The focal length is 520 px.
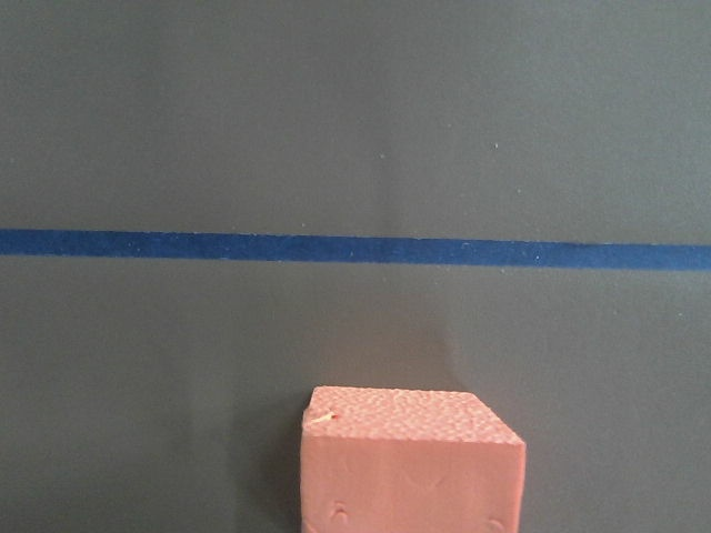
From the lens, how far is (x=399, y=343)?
0.195m

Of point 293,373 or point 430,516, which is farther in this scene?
point 293,373

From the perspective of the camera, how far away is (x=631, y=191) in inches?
7.78

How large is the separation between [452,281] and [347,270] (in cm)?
4.0

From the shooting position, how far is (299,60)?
0.646 ft

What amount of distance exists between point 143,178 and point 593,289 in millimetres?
176

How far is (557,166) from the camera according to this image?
0.197 metres

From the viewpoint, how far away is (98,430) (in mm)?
192

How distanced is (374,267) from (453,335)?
4.0 cm

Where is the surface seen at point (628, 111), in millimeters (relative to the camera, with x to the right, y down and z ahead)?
(105, -61, 198)

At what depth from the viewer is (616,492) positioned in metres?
0.195

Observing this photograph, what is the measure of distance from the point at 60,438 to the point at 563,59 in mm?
238

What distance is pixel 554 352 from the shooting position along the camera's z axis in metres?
0.196

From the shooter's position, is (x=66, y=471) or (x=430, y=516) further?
(x=66, y=471)

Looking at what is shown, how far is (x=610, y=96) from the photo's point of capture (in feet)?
0.651

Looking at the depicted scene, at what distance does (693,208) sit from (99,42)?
236 millimetres

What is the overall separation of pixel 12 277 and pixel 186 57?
105 millimetres

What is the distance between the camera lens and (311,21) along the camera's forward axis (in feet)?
0.647

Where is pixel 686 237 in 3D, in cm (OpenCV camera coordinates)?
(12.7, -1.2, 19.8)

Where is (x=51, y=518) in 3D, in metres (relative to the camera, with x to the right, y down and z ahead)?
(-0.113, 0.093, 0.191)
